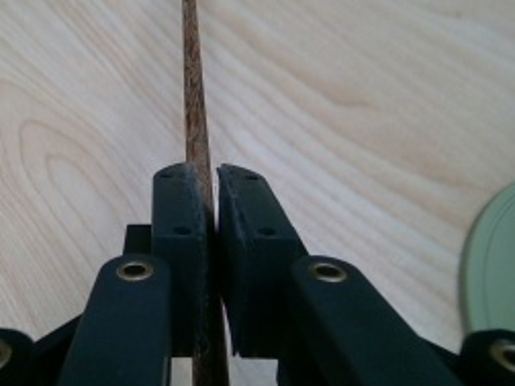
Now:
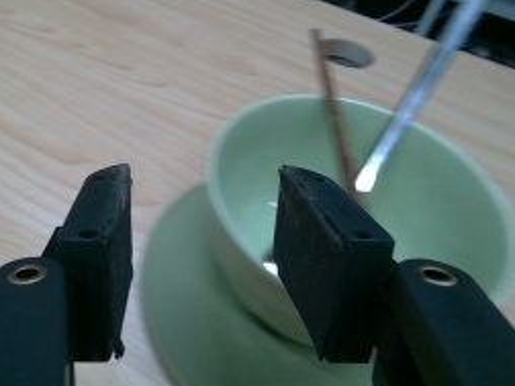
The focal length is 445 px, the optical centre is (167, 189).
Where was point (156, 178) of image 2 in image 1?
[465, 149]
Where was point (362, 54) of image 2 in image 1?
out of view
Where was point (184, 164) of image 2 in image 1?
[506, 136]
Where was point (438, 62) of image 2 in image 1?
out of view
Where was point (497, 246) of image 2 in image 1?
out of view
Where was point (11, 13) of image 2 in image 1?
out of view
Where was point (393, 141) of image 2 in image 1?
out of view
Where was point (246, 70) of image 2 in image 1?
out of view
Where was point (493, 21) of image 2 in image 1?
out of view
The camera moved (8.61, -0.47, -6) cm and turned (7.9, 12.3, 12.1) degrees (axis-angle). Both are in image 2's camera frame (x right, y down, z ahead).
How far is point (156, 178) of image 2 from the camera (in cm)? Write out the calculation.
Same point in image 1: (465, 149)
Lens distortion: small
With the camera's turn undone = (465, 149) rotated by (-7.9, -12.3, -12.1) degrees = (334, 166)
Disparity in x = 334 − 156 = 178 px
Pixels from centre = 334 − 167 = 167 px
Depth = (focal length × move right − pixels from centre × move ahead) ÷ disparity = (445 × 8.61 − 167 × (-6)) ÷ 178 = (3831.45 − (-1002)) ÷ 178 = 4833.45 ÷ 178 = 27.2 cm
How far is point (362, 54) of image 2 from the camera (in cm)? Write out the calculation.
Same point in image 1: out of view, so can't triangulate
Depth by eye ≈ 39.5 cm
